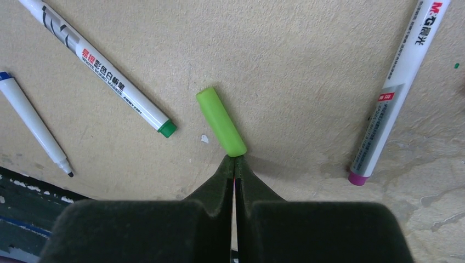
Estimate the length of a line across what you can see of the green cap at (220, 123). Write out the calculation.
Real span ≈ 1.2 cm
Endpoints: (212, 128), (230, 118)
Span in the image = √((230 - 212)² + (128 - 118)²) = 21 px
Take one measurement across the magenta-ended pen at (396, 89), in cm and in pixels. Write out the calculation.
Real span ≈ 1.0 cm
Endpoints: (384, 84), (407, 94)
Span in the image = √((407 - 384)² + (94 - 84)²) = 25 px
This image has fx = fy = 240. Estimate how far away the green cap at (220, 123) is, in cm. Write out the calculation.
Distance from the camera = focal length × real span / span in the image = 240 × 1.2 / 21 = 13.7 cm
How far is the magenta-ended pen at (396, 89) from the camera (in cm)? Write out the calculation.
Distance from the camera = focal length × real span / span in the image = 240 × 1.0 / 25 = 9.6 cm
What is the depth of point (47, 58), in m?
0.150
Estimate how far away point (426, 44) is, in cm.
9.3
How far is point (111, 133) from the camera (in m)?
0.167
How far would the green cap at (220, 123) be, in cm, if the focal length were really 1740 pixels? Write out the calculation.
Distance from the camera = focal length × real span / span in the image = 1740 × 1.2 / 21 = 99.4 cm
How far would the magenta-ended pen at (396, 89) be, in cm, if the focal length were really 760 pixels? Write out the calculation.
Distance from the camera = focal length × real span / span in the image = 760 × 1.0 / 25 = 30.4 cm
